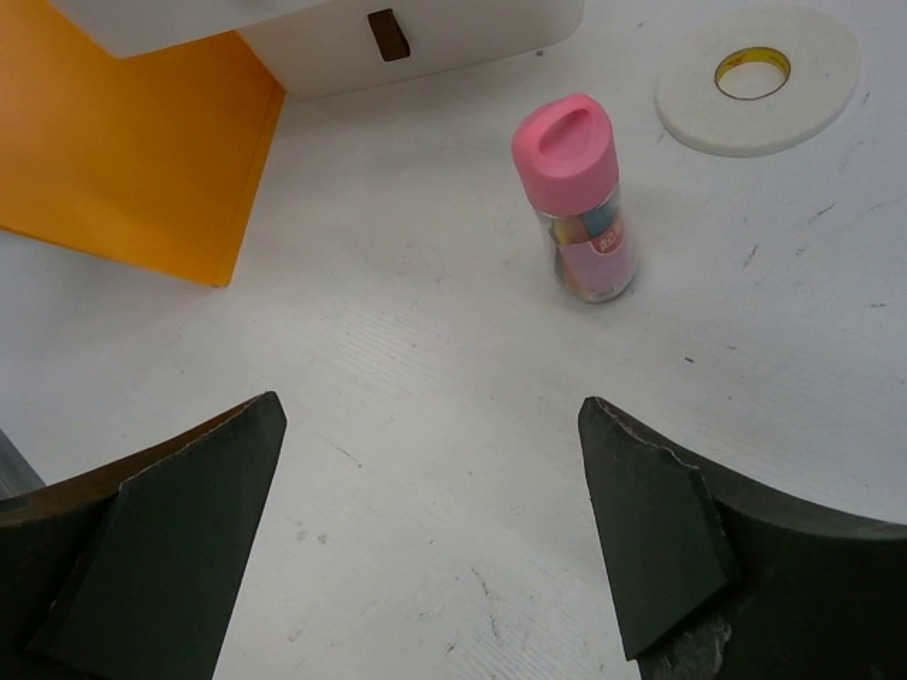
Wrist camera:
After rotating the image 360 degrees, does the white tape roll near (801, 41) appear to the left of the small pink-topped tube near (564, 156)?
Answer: no
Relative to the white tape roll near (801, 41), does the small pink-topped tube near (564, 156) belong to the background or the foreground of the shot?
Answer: the foreground
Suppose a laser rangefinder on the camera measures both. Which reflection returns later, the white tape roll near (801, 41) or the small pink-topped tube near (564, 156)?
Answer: the white tape roll
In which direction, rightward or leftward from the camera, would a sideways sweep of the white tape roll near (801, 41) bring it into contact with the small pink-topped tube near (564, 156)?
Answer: leftward
